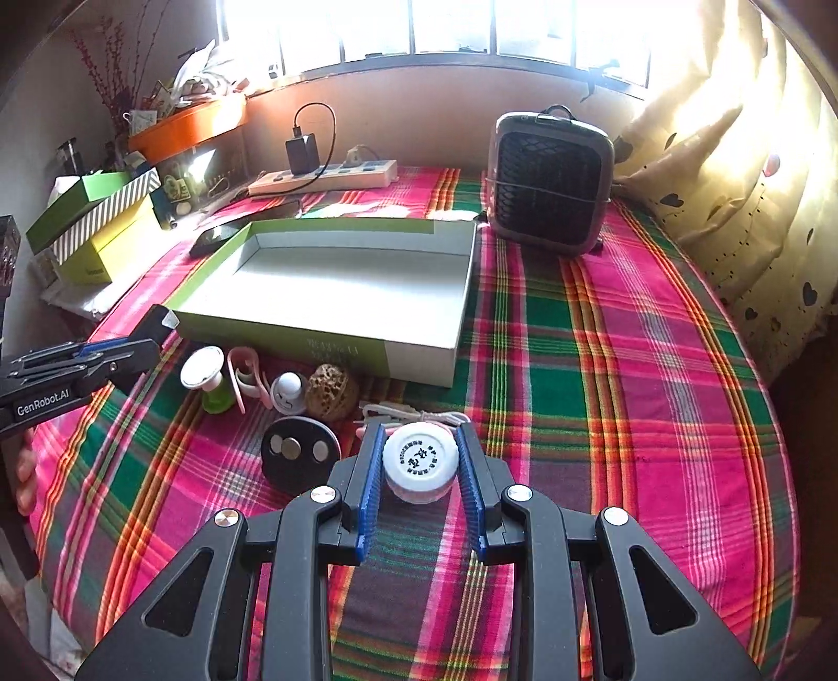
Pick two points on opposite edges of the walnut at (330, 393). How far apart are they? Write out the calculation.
Real size ~ 2.8 cm
Endpoints: (308, 388), (358, 400)
Apparent size = sqrt((358 - 308)**2 + (400 - 388)**2) = 51 px
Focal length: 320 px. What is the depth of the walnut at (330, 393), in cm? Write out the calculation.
Distance from the camera = focal length * real size / apparent size = 320 * 2.8 / 51 = 17.6 cm
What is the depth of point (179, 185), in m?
0.457
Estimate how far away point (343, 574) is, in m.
0.122
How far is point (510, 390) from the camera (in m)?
0.187
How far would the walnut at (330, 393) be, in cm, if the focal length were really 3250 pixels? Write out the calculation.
Distance from the camera = focal length * real size / apparent size = 3250 * 2.8 / 51 = 178.4 cm
